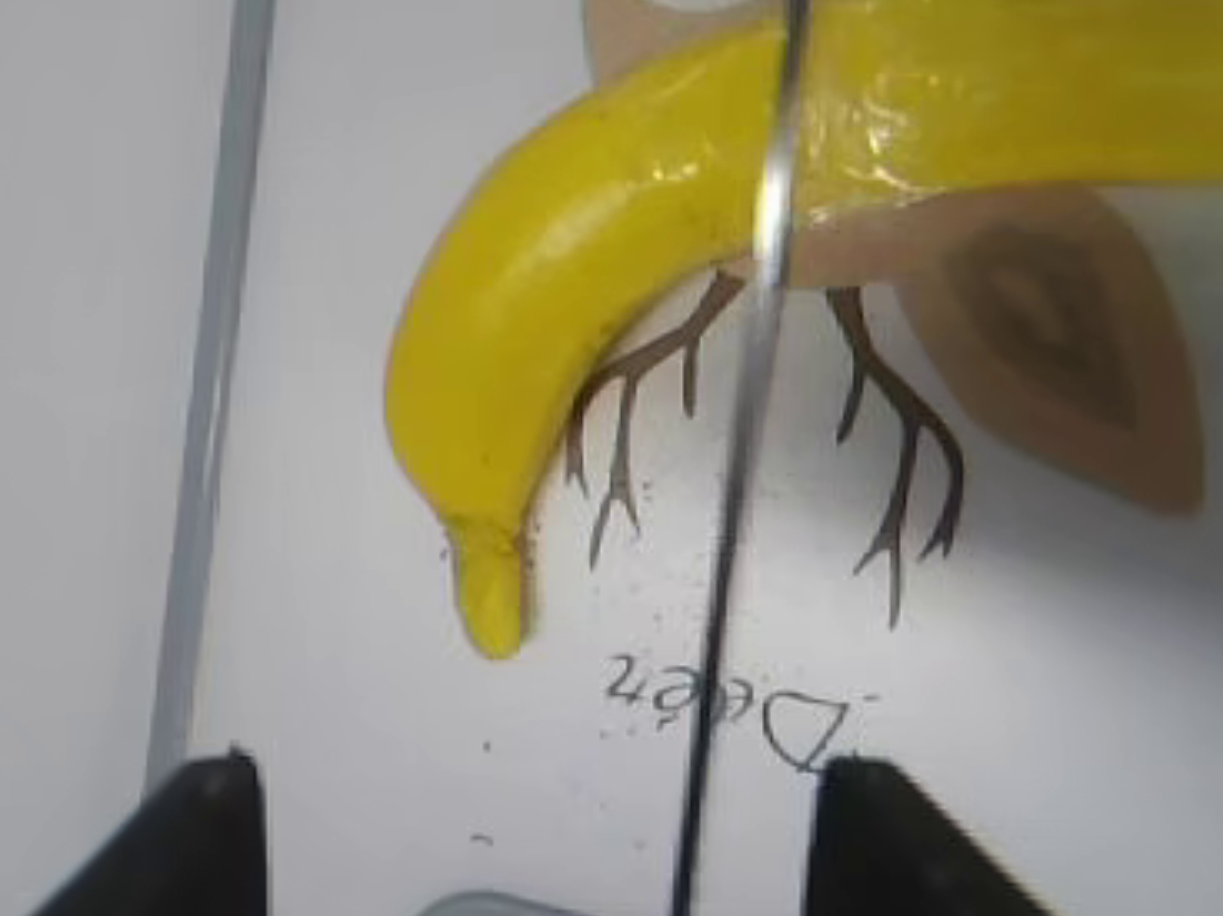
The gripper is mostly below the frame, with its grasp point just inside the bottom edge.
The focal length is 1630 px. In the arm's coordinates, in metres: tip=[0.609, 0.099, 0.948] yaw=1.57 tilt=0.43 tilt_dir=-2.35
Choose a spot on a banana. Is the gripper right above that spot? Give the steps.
Banana: pixel (1148, 68)
Going straight down, the gripper lands at: (821, 585)
Error right in the image: about 0.047 m
Error up in the image: about 0.081 m
Image right, in the arm's axes = (cos(yaw), sin(yaw)) = (cos(1.57), sin(1.57)) = (0.001, 1.000)
Image up, in the arm's axes = (-sin(yaw), cos(yaw)) = (-1.000, 0.001)
Move = error right * image right + error up * image up = 0.047 * (0.001, 1.000) + 0.081 * (-1.000, 0.001) = (-0.081, 0.047) m
New position = tip + move = (0.609, 0.099) + (-0.081, 0.047) = (0.528, 0.146) m
Length of the move = sqrt((-0.081)^2 + 0.047^2) = 0.094 m
Lined up (within 0.02 m)? 0.094 >= 0.02, so no
